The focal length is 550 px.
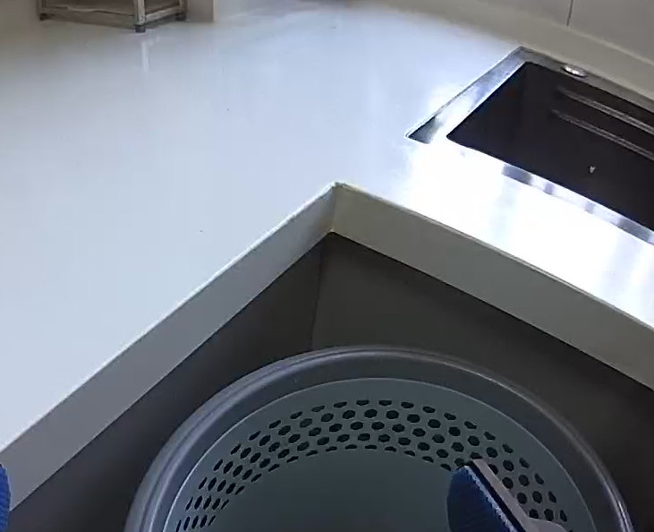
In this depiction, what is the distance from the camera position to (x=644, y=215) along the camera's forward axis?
2.169ft

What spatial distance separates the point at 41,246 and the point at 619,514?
345 mm

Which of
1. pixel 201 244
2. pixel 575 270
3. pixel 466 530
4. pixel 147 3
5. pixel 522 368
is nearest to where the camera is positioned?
pixel 466 530

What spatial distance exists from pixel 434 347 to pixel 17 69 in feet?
1.603

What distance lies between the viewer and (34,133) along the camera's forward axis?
1.187ft

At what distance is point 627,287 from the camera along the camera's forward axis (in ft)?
0.957

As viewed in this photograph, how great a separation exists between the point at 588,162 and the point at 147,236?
0.621 m

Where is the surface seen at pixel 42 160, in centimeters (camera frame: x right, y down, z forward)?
(-18.8, -7.4, 32.8)

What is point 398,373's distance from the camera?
327 millimetres

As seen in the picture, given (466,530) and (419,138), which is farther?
(419,138)

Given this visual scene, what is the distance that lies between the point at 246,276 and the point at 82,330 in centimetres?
9.1

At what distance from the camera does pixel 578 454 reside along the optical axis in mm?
283

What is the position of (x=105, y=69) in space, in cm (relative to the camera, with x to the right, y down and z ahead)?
(-20.8, -19.6, 47.7)

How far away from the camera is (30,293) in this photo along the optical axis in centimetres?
23.0

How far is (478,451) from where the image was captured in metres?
0.339

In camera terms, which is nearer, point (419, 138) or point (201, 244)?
point (201, 244)

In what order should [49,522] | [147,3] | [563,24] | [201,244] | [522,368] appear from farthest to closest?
[563,24]
[147,3]
[522,368]
[201,244]
[49,522]

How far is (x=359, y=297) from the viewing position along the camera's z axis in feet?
1.310

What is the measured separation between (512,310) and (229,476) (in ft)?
0.640

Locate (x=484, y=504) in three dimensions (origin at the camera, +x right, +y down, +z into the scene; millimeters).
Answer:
(32, 45, 96)

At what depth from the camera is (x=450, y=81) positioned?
523mm

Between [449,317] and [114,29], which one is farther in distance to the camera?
[114,29]

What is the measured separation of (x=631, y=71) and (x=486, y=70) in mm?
287
